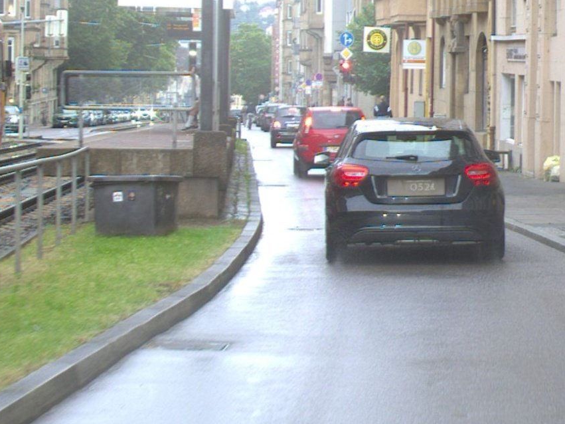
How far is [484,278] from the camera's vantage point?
21.2m

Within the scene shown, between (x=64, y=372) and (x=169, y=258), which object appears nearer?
(x=64, y=372)

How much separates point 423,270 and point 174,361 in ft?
26.8

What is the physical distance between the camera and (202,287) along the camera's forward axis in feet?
60.6

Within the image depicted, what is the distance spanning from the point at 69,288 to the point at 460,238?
4706 millimetres

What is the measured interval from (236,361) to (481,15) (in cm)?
4798

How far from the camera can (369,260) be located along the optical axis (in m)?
21.4

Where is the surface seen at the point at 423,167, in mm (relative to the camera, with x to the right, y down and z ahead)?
(1344, -420, 21556)

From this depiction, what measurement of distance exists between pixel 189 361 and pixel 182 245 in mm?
10141

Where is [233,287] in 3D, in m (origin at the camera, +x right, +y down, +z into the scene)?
(-0.40, 0.60, 18.48)

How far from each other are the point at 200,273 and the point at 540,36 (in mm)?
30539

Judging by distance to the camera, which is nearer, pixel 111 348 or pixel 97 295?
pixel 111 348

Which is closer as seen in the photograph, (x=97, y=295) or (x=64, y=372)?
(x=64, y=372)

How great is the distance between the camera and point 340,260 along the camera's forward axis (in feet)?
72.0

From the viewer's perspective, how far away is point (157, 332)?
14395mm

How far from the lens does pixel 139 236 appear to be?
2459cm

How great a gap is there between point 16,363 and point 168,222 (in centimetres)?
1195

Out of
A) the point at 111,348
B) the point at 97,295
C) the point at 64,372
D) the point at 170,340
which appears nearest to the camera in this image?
the point at 64,372

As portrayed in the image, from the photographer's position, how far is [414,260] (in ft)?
70.6

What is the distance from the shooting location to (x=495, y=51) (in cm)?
5935

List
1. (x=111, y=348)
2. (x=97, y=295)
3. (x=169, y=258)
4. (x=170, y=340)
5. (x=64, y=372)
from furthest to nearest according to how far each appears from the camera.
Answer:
(x=169, y=258) → (x=97, y=295) → (x=170, y=340) → (x=111, y=348) → (x=64, y=372)

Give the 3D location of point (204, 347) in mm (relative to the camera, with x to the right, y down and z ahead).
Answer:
(-494, 858, 14646)

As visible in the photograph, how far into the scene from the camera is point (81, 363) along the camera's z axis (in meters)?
12.9
